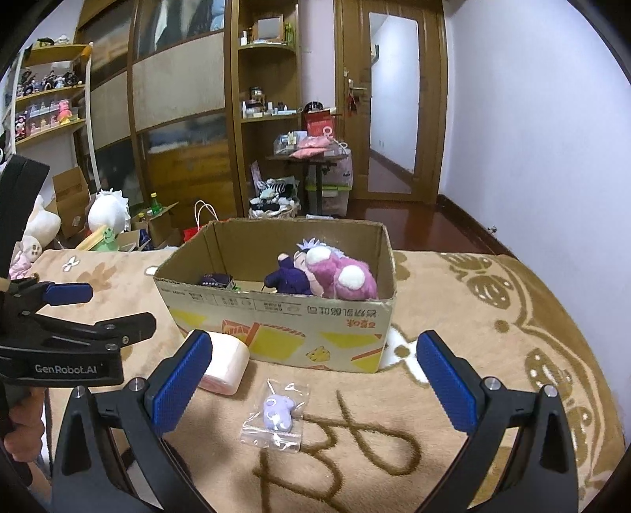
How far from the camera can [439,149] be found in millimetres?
1691

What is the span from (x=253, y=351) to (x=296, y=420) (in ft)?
0.29

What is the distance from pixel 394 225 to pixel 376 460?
162.9 centimetres

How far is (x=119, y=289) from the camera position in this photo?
0.37 m

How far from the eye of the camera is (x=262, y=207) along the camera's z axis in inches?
49.46

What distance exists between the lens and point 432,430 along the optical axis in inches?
6.74

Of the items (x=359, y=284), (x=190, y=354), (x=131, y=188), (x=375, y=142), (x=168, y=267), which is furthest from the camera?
(x=375, y=142)

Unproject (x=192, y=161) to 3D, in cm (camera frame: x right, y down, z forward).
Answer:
(-74.5, -61.3, 126.8)

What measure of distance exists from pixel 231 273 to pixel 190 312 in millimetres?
151

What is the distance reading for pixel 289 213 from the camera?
1.31 meters

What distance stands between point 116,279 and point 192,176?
113.3 cm

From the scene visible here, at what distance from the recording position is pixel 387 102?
1547 mm

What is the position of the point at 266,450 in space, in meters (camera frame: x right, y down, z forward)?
(-0.044, 0.172, 0.172)

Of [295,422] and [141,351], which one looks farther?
[141,351]

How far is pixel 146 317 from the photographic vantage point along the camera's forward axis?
135 mm

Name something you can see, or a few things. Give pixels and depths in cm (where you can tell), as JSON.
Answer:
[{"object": "white wall", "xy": [532, 130]}, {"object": "dark purple doll", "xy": [287, 276], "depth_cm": 26.6}, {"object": "open cardboard box", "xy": [284, 320], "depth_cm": 20.9}, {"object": "pink plush bear", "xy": [343, 274], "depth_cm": 17.8}, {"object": "pink-white soft block", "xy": [226, 367], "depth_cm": 20.3}, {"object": "door", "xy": [394, 106], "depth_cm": 155.8}]

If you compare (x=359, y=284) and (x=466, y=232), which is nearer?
(x=359, y=284)

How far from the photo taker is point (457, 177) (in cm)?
164.3
